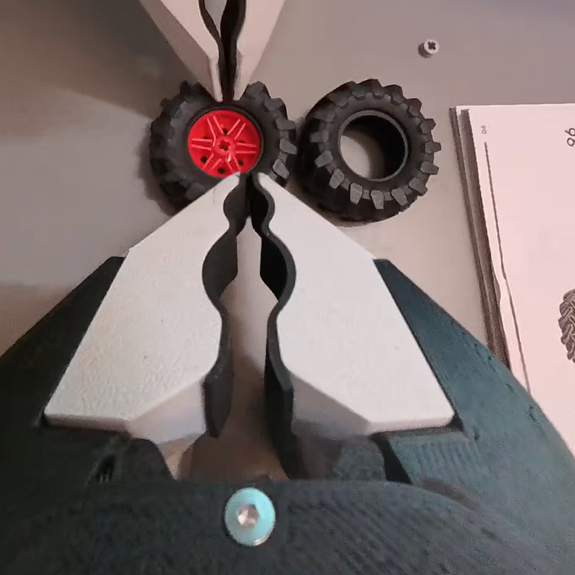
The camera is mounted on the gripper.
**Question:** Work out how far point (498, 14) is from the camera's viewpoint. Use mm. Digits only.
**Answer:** 203

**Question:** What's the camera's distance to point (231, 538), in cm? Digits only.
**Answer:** 5.3

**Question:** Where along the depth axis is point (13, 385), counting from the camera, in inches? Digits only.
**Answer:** 2.7

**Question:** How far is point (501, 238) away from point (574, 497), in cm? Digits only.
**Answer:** 14.9

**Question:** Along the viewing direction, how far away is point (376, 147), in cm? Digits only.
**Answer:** 18.7

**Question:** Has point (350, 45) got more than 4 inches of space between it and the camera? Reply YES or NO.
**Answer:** YES

